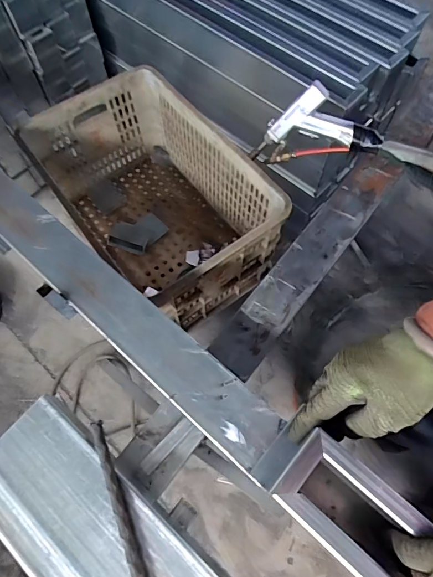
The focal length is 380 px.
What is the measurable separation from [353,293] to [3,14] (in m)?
1.294

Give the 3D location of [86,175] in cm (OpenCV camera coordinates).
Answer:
(-33.8, -29.4, 100.0)

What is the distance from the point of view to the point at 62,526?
1.538 ft

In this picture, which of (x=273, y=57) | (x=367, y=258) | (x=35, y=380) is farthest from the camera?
(x=367, y=258)

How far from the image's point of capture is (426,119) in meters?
0.809

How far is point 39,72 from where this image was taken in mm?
1119

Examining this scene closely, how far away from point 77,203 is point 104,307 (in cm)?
59.7

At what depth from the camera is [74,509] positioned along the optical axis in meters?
0.475

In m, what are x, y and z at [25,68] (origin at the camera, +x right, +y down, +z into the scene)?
(-0.547, -0.629, 1.100)

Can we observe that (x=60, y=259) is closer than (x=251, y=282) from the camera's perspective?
Yes

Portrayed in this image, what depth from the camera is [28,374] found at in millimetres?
1213

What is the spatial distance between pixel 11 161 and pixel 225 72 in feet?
2.449

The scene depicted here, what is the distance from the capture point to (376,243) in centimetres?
144.9

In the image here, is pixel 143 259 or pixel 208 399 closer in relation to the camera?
pixel 208 399

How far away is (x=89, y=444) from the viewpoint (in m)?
0.508

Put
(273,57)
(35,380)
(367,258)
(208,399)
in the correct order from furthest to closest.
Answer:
(367,258)
(35,380)
(273,57)
(208,399)

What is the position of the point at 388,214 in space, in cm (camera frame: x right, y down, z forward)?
(67.7, -29.0, 150.7)

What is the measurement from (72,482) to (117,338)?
0.619 feet

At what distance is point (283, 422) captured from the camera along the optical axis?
0.478 meters

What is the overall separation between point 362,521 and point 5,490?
0.434m

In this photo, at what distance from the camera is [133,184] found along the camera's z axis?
3.485 feet

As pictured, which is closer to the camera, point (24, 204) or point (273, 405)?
point (24, 204)

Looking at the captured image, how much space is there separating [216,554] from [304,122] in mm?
1102
